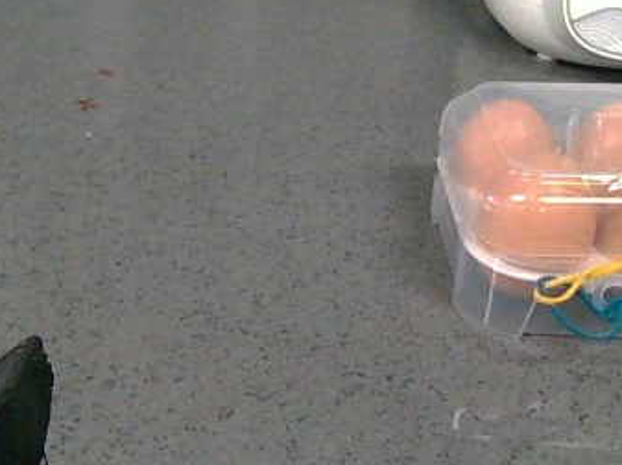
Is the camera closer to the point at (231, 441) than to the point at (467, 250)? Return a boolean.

True

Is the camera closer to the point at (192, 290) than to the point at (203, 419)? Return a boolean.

False

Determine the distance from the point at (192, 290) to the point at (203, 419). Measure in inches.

roughly 2.7 inches

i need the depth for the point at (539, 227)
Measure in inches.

The camera is 10.2 inches from the point at (539, 227).

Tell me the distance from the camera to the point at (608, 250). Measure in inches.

Maybe 10.5 inches.

